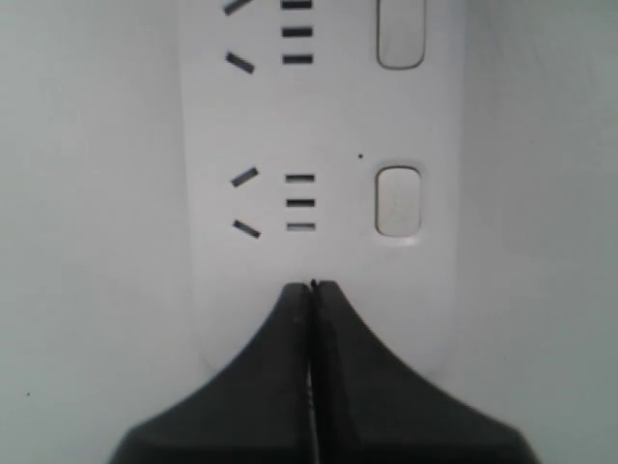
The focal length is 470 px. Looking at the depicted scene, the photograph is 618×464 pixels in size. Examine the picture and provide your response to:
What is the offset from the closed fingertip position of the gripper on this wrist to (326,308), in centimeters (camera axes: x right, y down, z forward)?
(0.3, -1.1, -2.0)

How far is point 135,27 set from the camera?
0.143 m

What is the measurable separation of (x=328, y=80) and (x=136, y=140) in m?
0.065

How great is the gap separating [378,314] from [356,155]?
44 mm

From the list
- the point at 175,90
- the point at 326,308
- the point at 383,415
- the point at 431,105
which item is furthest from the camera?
the point at 175,90

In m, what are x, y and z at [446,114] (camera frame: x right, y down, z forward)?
(0.036, -0.024, 0.121)

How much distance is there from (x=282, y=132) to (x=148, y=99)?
0.050 meters

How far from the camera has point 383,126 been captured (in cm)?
12.2

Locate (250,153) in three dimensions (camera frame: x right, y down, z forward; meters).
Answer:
(-0.015, -0.015, 0.125)

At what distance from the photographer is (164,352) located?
0.160 metres

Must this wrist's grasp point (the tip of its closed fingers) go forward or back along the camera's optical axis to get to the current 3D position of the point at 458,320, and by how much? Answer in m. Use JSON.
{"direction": "forward", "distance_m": 0.033}

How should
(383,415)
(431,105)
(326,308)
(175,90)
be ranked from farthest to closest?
(175,90), (431,105), (326,308), (383,415)

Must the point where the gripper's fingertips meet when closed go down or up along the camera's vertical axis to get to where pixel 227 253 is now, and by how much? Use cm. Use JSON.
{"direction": "up", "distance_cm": 2.0}

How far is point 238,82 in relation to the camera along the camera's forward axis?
0.123m

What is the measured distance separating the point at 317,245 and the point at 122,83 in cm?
7.8

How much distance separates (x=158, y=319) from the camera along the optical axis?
0.158m

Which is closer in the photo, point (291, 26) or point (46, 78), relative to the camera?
point (291, 26)

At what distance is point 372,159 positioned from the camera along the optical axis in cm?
12.3

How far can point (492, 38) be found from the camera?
138mm

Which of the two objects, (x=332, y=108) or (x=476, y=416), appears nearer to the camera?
(x=476, y=416)

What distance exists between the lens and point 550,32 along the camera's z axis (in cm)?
13.7

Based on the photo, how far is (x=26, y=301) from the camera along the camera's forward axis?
0.523 ft

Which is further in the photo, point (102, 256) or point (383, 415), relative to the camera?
point (102, 256)

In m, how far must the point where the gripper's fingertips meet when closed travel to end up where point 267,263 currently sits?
0.024

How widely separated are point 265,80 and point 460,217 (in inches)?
2.84

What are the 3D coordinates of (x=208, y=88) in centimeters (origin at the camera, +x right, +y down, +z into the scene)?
(-2.6, -3.2, 12.4)

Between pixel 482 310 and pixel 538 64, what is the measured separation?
0.076m
